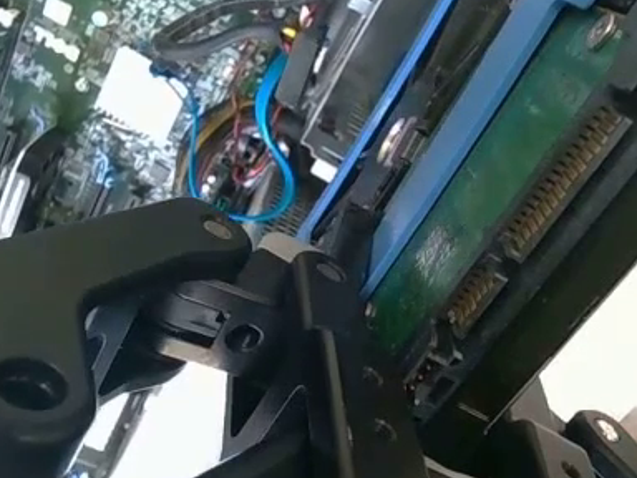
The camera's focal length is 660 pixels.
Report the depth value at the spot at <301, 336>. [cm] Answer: 9.9 centimetres
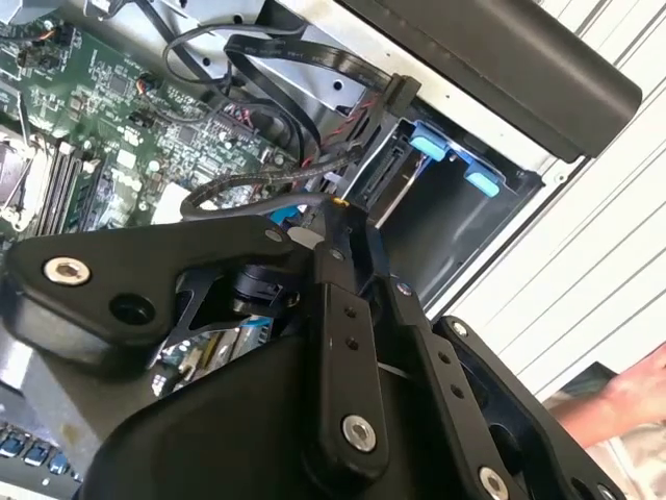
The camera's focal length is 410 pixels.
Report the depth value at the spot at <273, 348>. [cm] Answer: 8.4 centimetres
